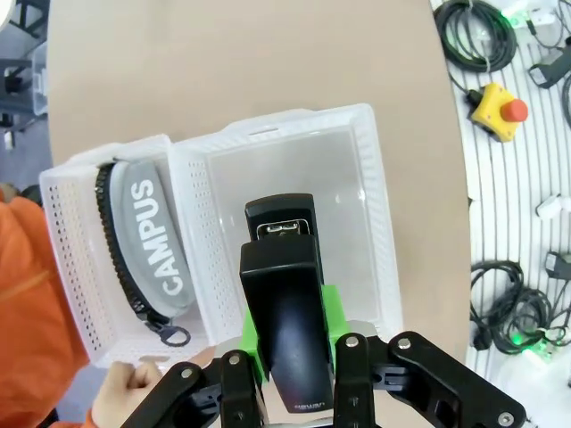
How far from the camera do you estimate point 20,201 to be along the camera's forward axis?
0.438 meters

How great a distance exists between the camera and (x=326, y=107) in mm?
391

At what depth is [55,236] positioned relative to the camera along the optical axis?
1.280ft

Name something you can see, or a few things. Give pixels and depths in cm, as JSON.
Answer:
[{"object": "pouch", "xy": [146, 242], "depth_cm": 39.4}]

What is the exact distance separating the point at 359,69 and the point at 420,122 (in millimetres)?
107

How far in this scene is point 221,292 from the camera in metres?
0.420

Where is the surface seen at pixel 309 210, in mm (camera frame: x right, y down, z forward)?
(13, -5, 147)

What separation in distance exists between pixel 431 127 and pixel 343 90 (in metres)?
0.127

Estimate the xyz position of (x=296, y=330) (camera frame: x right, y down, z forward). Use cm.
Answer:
(0.7, 4.3, 12.2)

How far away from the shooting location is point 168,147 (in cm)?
33.0

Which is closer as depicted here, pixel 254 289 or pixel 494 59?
pixel 254 289

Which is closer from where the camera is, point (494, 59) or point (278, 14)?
point (278, 14)

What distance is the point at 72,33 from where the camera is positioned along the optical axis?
37.9cm

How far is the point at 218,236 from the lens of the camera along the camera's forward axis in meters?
0.413

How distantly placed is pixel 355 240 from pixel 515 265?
15.87 inches

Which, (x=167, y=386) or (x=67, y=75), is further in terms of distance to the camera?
(x=67, y=75)

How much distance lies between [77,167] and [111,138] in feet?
0.212

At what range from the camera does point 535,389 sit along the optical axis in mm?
439
